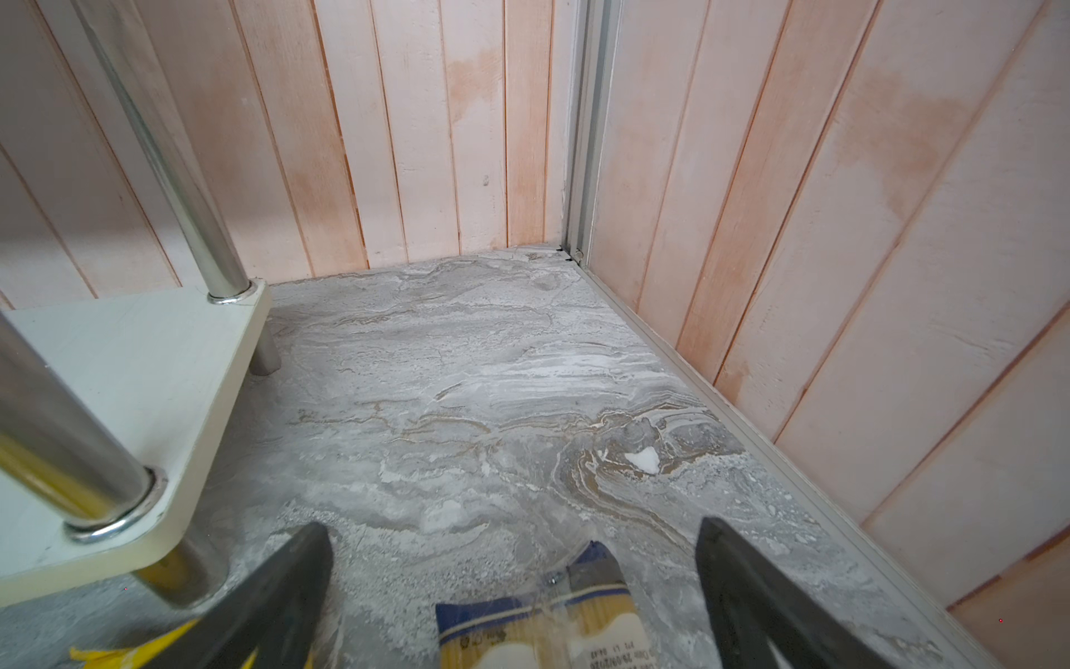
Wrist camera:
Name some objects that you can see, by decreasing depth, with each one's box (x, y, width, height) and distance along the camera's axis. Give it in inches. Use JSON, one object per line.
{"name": "white shelf rack", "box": [0, 280, 271, 327], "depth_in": 8.1}
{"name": "pasta package", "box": [436, 541, 221, 128], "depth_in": 6.2}

